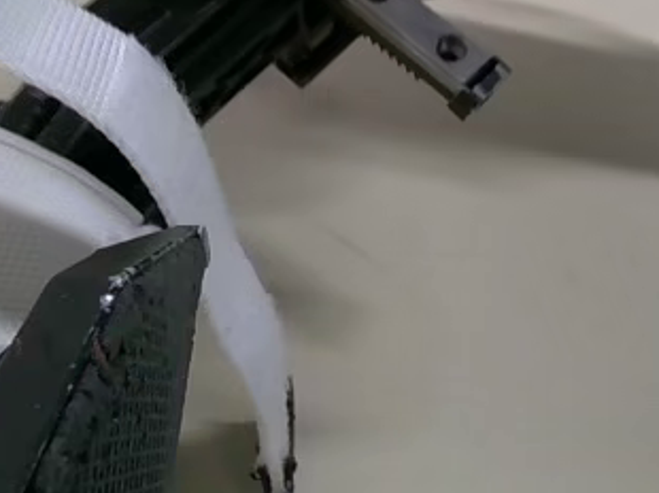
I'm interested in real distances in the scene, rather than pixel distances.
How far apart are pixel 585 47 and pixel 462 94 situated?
15.4 centimetres

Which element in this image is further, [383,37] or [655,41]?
[655,41]

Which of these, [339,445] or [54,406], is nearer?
[54,406]

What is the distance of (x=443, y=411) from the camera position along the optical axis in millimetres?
185

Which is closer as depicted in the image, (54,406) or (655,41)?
(54,406)

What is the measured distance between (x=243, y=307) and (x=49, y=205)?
0.033 meters

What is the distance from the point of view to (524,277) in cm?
21.6

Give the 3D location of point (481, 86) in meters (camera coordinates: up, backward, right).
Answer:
(0.031, -0.158, 0.029)

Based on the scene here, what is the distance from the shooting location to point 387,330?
0.642 ft

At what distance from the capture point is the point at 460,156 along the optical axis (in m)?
0.240

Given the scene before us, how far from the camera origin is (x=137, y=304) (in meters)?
0.080

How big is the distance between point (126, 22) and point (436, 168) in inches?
3.89

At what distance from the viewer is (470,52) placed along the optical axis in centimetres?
16.0

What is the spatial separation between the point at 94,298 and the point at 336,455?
0.350ft

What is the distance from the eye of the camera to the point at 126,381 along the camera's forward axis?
76 millimetres

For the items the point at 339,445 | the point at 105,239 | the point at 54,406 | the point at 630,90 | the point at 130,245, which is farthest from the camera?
the point at 630,90

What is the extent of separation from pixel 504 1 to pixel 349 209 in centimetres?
13.1

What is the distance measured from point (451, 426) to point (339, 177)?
7.5 centimetres

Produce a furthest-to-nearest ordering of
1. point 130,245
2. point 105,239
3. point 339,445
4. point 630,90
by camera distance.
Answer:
point 630,90
point 339,445
point 105,239
point 130,245

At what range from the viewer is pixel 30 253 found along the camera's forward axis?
12.8 centimetres

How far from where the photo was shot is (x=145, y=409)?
0.264 feet

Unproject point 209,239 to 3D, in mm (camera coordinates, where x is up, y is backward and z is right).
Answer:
(1, -110, -15)

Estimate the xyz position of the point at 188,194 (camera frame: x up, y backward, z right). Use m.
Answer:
(0.007, -0.116, -0.019)
